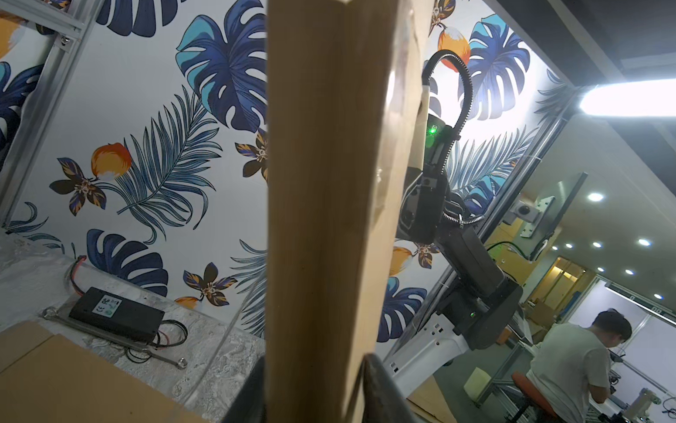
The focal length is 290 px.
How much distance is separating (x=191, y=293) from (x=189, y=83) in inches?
18.69

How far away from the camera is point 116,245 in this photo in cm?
66.0

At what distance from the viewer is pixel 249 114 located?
2.119 ft

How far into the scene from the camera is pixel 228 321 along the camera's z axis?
774 mm

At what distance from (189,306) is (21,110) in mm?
524

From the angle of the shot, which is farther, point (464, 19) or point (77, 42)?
point (464, 19)

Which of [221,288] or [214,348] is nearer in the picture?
[214,348]

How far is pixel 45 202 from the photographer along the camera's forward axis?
60.2cm

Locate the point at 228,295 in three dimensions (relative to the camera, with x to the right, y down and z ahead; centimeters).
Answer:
(-28.8, 20.6, 75.5)

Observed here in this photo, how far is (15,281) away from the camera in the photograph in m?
0.47

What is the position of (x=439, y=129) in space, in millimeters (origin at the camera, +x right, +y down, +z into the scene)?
(109, -84, 326)

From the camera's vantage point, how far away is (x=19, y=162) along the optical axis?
55.5 cm

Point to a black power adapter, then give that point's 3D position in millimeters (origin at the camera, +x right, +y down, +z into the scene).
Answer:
(116,313), at (-404, 173, 512)

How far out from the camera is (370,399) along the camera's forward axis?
2.96 inches

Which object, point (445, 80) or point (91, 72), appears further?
point (445, 80)

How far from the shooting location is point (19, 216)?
1.960ft

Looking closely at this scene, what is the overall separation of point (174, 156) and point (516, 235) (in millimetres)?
900

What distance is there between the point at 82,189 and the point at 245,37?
1.555 feet
